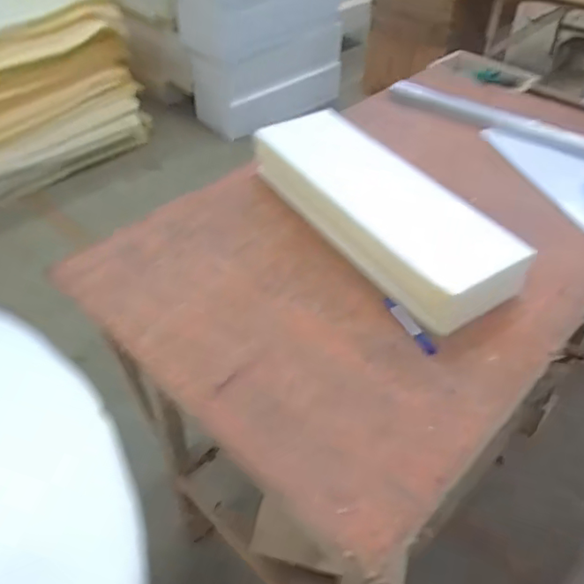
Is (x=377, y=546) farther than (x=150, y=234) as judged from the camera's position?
No

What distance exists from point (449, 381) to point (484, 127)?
2.516 feet

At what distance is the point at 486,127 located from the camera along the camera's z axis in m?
1.308

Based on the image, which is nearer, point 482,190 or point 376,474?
point 376,474

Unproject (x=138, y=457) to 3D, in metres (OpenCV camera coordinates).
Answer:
(-0.348, 0.376, 1.241)

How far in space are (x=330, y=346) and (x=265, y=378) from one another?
11.3cm

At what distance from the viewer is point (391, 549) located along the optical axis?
0.642m

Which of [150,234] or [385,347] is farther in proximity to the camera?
[150,234]

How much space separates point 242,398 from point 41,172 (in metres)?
2.039

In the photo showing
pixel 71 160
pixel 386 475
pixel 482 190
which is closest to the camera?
pixel 386 475

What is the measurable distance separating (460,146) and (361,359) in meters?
0.709

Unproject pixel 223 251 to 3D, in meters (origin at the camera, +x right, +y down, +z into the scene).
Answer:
(-0.125, -0.074, 1.001)

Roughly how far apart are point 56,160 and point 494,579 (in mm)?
2296

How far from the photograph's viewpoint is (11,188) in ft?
7.665

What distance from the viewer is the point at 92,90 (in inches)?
102.68

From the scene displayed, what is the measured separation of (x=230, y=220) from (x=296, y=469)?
0.554 metres

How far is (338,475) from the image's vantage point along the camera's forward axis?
71.6 cm

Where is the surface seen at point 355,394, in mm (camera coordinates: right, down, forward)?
(91, 148, 789)

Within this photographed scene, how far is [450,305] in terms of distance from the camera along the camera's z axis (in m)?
0.826

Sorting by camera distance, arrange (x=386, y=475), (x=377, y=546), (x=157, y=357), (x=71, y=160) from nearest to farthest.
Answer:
(x=377, y=546) → (x=386, y=475) → (x=157, y=357) → (x=71, y=160)

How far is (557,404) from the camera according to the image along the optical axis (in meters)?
1.509

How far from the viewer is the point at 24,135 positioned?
2.328 meters

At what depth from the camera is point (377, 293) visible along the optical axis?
934 millimetres
